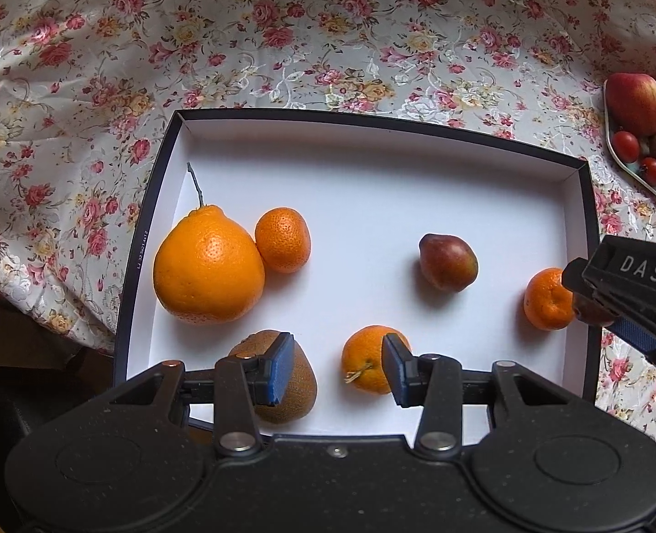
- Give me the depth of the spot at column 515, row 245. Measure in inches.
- approximately 8.8 inches
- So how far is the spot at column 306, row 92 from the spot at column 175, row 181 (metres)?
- approximately 0.134 metres
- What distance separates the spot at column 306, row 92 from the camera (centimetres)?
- approximately 26.9 centimetres
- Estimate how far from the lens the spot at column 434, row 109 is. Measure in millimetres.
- approximately 259 millimetres
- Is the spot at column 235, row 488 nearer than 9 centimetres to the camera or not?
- yes
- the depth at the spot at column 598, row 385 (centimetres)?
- approximately 19.8 centimetres
